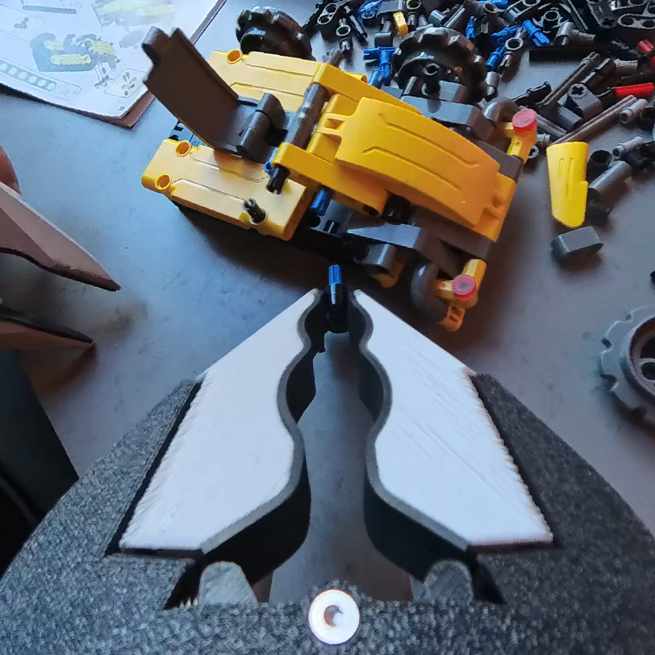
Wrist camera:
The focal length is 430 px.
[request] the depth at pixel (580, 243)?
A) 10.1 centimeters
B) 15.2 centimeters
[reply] B
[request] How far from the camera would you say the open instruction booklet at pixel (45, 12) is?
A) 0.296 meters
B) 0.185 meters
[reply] A
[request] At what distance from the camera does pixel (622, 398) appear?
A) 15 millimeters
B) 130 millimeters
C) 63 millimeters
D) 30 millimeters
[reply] B
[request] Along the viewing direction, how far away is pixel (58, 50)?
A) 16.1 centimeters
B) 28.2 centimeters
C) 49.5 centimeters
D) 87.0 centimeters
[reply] B
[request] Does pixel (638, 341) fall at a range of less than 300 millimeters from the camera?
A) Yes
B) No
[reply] A
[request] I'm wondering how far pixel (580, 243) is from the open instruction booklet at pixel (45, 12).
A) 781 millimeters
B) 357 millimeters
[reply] B
